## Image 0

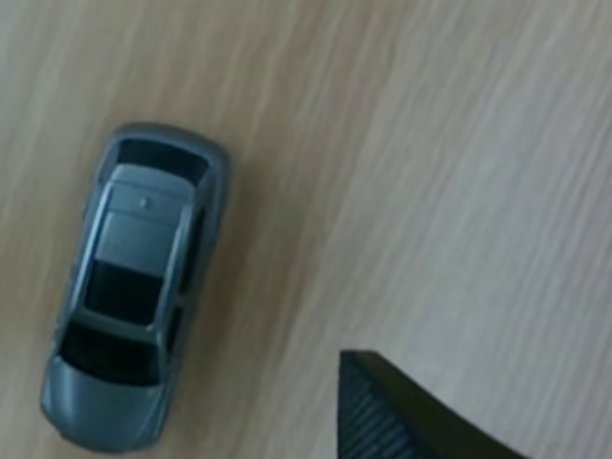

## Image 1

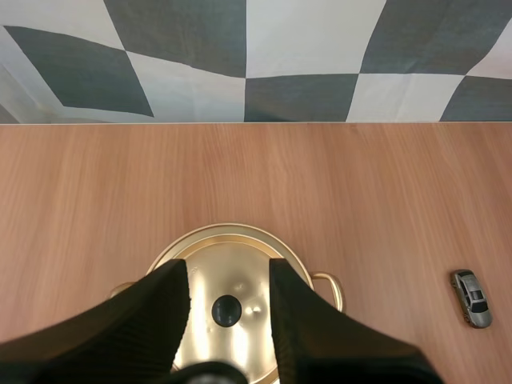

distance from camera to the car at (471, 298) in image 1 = 367 mm
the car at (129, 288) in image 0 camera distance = 137 mm
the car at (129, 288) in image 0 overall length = 68 mm
